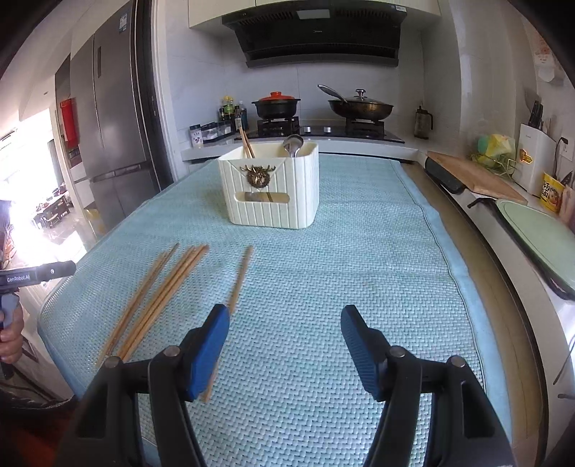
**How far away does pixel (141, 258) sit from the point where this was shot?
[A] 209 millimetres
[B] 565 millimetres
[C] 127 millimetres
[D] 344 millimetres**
D

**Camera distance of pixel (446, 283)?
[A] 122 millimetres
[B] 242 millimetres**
B

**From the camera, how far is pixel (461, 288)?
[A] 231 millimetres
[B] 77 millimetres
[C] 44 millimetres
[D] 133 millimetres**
A

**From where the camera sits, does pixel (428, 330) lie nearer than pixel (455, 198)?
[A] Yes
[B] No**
A

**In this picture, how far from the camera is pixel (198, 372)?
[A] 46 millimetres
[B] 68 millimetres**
B

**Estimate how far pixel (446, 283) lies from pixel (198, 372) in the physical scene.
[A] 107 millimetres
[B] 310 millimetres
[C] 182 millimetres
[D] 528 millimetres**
B

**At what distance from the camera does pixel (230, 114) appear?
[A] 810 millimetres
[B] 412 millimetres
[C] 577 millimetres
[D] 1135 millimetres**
D

